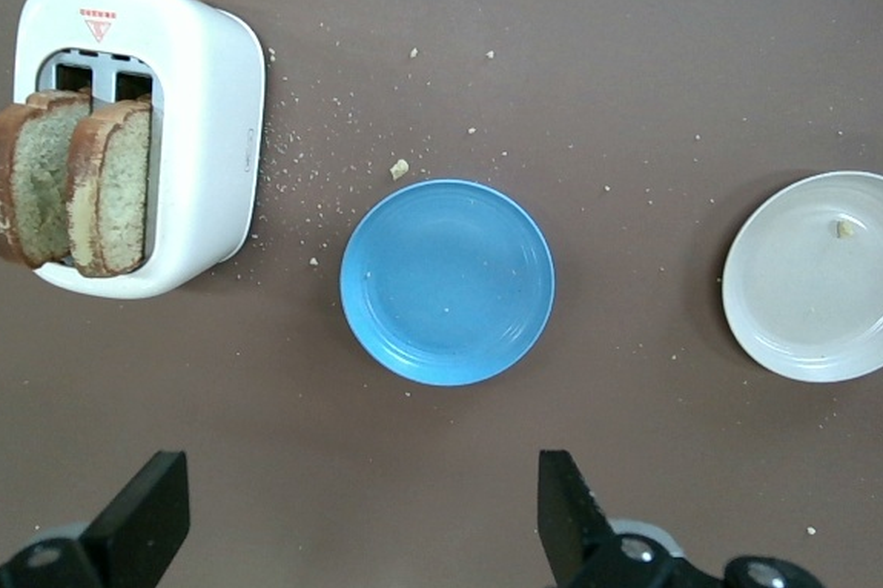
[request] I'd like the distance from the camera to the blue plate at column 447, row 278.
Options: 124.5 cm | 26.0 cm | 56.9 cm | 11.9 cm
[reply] 56.9 cm
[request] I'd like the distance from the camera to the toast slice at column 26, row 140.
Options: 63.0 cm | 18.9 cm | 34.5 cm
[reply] 34.5 cm
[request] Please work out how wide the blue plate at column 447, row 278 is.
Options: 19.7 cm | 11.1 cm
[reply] 19.7 cm
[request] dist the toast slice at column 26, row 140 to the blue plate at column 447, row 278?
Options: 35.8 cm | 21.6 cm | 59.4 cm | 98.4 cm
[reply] 35.8 cm
